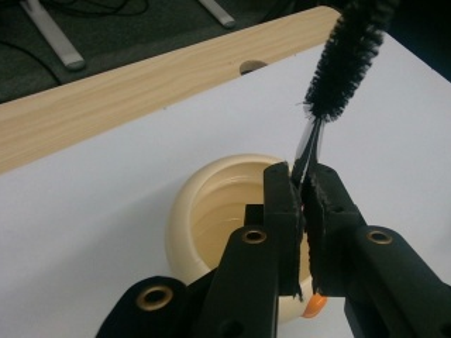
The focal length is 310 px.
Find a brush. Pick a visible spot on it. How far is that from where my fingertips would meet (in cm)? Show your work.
Where the fingertips would meet: at (296, 189), depth ≈ 11.4 cm
Brush: at (354, 42), depth ≈ 8.1 cm
Ahead = object depth − fingertip depth = 8.1 − 11.4 = -3.3 cm
Right of the fingertips ≈ 1.3 cm
Down from the fingertips ≈ -4.1 cm
Straight-line distance = √(ahead² + right² + down²) = √((-3.3)² + 1.3² + (-4.1)²) = 5.4 cm
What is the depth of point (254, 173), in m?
0.21
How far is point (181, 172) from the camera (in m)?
0.29
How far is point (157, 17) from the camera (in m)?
1.44
